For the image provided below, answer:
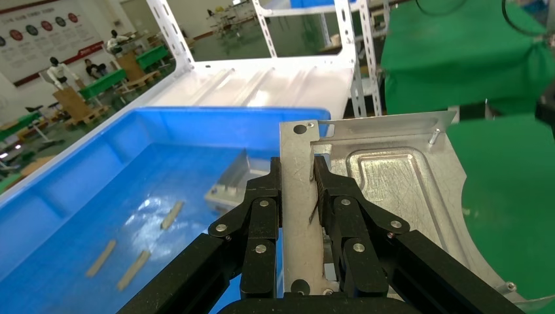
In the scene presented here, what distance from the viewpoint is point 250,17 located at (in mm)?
5468

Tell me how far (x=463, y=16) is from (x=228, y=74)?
1457 millimetres

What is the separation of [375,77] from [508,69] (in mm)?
532

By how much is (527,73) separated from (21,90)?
21.781ft

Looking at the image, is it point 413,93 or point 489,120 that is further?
point 413,93

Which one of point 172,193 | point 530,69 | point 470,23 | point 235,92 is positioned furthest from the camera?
point 470,23

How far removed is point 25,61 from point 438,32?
6.405m

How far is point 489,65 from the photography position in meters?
1.157

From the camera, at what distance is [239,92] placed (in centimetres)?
69.0

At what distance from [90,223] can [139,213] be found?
3.33 inches

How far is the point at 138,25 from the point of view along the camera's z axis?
5919 millimetres

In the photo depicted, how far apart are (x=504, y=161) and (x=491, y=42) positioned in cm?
82.1

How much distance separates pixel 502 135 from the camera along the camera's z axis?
69.1 cm

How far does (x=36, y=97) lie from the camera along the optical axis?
501.8cm

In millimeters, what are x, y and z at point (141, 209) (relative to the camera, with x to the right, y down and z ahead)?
(-213, 76, 441)

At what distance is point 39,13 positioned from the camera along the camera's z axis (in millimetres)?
5104

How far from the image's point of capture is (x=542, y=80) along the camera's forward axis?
1135 mm

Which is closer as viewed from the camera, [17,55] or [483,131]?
[483,131]

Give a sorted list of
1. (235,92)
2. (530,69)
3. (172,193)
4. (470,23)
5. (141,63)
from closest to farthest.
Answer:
(172,193), (235,92), (530,69), (470,23), (141,63)

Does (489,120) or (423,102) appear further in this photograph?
(423,102)

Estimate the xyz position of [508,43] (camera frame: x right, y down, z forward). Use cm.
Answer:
(90.9, -46.4, 111.5)

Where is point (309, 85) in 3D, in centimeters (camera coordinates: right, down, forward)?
(6.9, -16.4, 62.1)

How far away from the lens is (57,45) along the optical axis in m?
5.346
